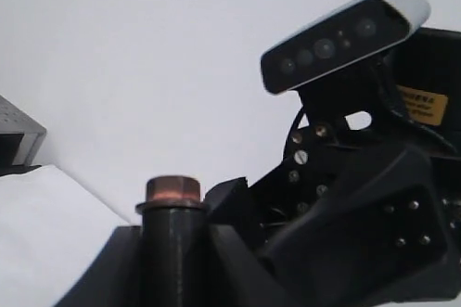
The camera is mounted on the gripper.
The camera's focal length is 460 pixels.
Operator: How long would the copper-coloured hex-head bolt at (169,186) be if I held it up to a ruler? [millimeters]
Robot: 14
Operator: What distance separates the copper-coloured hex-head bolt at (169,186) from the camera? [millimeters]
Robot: 115
